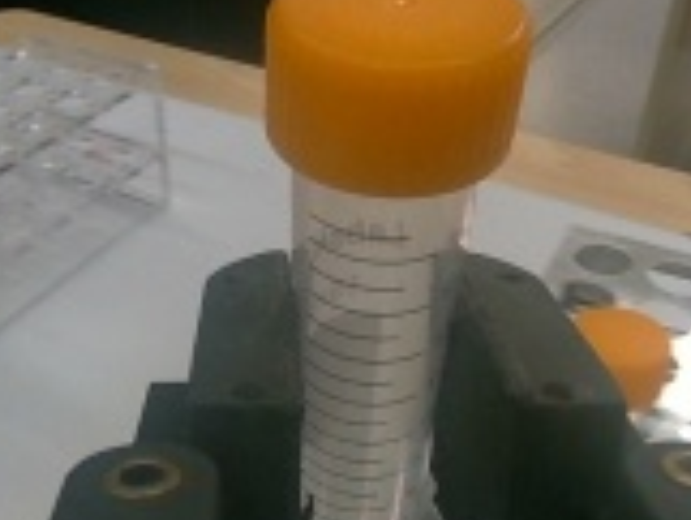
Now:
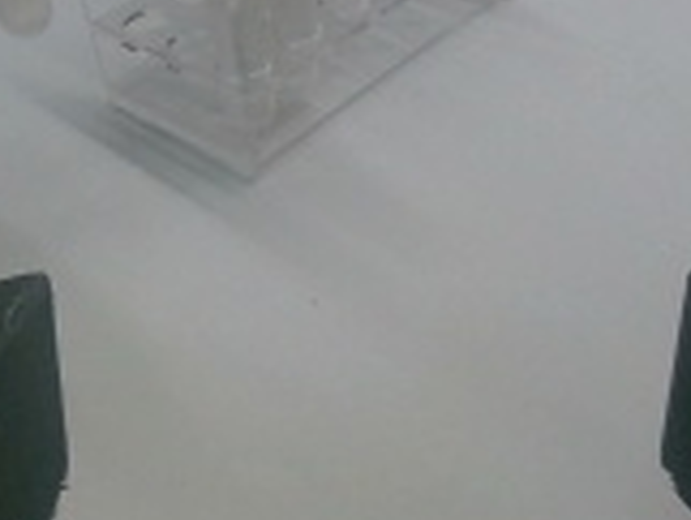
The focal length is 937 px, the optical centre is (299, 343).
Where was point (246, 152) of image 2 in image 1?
out of view
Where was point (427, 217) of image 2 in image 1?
[84, 408]
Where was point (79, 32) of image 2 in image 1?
out of view
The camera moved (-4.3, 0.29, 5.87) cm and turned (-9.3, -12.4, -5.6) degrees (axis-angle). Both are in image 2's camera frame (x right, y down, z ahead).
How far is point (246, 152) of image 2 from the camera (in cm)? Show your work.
Same point in image 1: out of view, so can't triangulate
Depth by eye ~ 31.4 cm
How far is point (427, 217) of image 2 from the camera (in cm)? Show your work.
Same point in image 1: (84, 408)
Lens distortion: small
With the camera's turn undone = (84, 408) rotated by (9.3, 12.4, 5.6) degrees = (292, 244)
Shift in x = 292 - 427 = -135 px
Pixels from centre = 292 - 299 = -7 px
Depth = (focal length * move right - pixels from centre * move ahead) / shift = (937 * (-4.3) - (-7) * 5.87) / (-135) = (-4029.1 - (-41.09)) / (-135) = -3988.01 / (-135) = 29.5 cm
